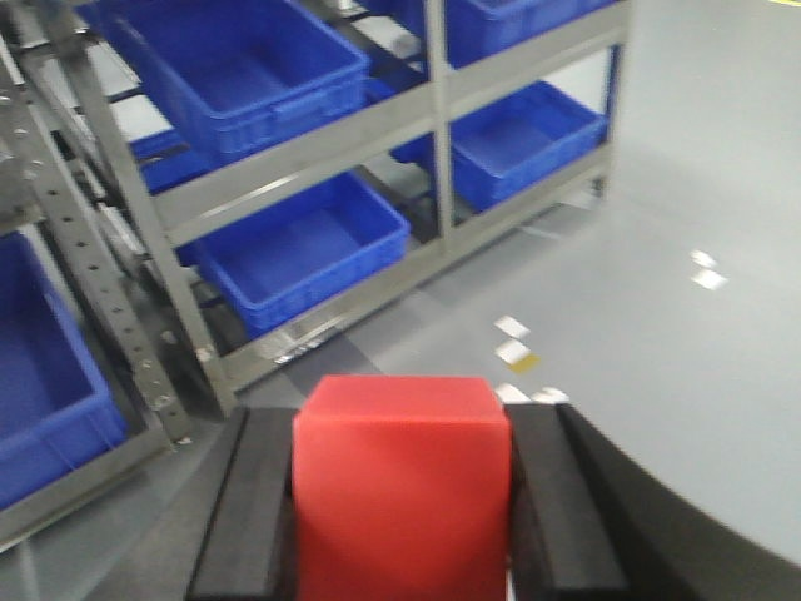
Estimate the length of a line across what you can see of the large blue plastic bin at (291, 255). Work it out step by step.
True size ≈ 43.2 cm
Edges: (221, 291), (390, 206)
Size in pixels = √((390 - 221)² + (291 - 206)²) = 189 px
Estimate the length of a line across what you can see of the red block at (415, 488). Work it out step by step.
True size ≈ 3.3 cm
Edges: (293, 488), (508, 488)
Size in pixels = 508 - 293 = 215 px
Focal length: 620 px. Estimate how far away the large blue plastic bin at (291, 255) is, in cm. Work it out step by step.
Depth = focal length · true size / size in pixels = 620 · 43.2 / 189 = 141.7 cm
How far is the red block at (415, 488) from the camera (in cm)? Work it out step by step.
Depth = focal length · true size / size in pixels = 620 · 3.3 / 215 = 9.5 cm
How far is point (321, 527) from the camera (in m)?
0.096
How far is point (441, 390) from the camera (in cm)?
10.7
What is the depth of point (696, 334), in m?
1.421
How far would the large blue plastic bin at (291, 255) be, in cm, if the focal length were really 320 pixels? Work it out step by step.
Depth = focal length · true size / size in pixels = 320 · 43.2 / 189 = 73.1 cm
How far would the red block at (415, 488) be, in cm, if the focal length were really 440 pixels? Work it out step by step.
Depth = focal length · true size / size in pixels = 440 · 3.3 / 215 = 6.8 cm
